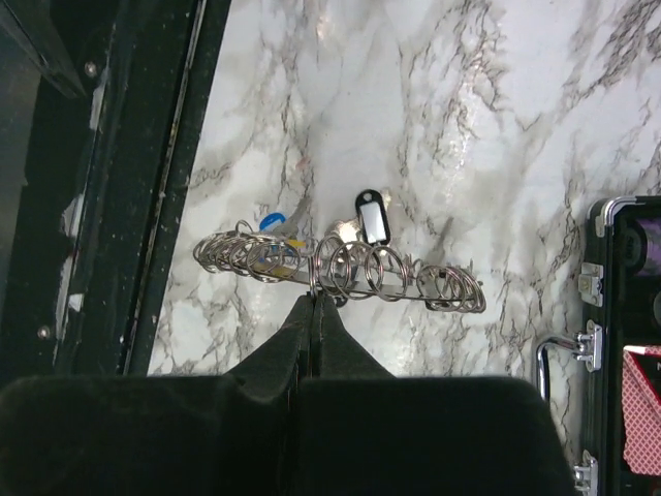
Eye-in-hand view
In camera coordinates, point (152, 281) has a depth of 35.8 centimetres.
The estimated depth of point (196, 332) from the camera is 35.3 centimetres.
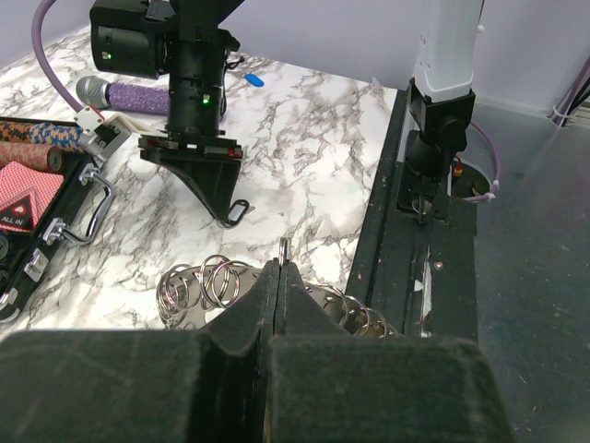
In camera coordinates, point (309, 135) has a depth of 61.1 centimetres.
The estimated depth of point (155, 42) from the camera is 34.8 centimetres.
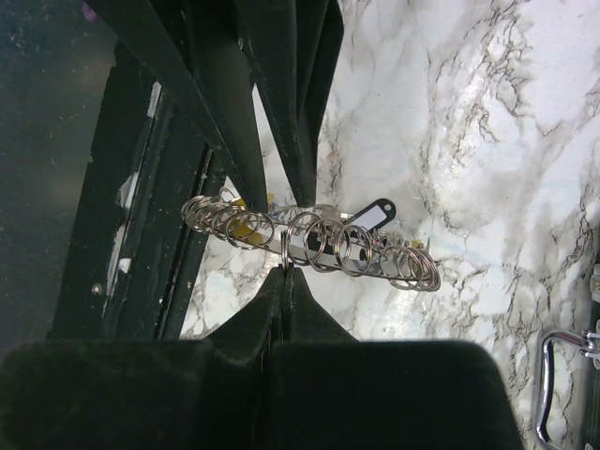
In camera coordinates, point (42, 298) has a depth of 41.0 centimetres.
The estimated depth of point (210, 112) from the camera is 12.4 centimetres.
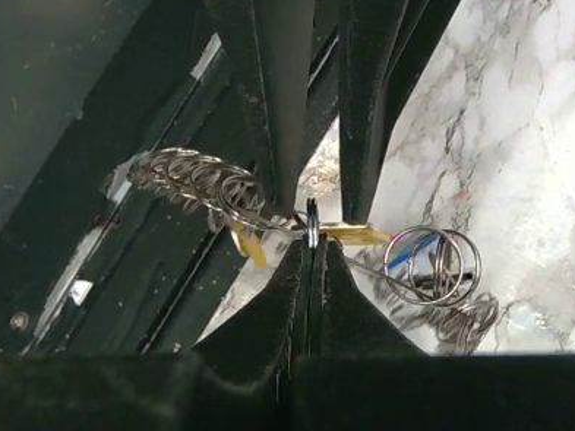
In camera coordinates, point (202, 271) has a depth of 36.8 centimetres.
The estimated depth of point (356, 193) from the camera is 14.2 centimetres.
